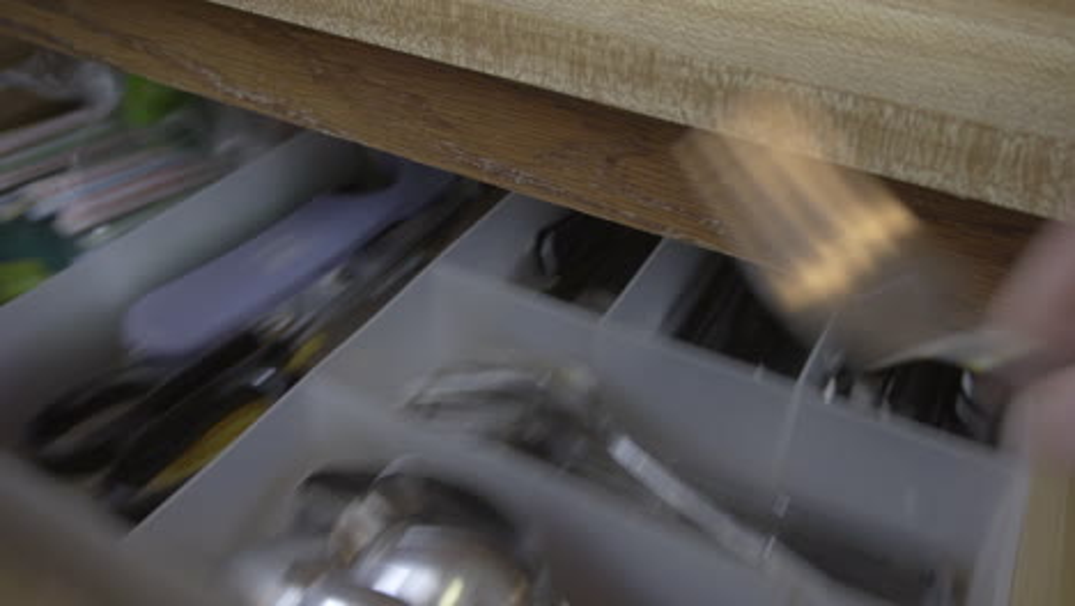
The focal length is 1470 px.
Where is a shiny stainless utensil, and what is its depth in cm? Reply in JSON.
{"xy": [841, 251], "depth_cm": 36.3}
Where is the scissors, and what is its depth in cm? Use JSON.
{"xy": [221, 375], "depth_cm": 43.2}
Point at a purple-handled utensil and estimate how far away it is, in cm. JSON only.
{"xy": [272, 265], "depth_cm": 46.2}
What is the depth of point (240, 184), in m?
0.483
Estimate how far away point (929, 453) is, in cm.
40.4
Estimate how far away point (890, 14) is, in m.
0.329
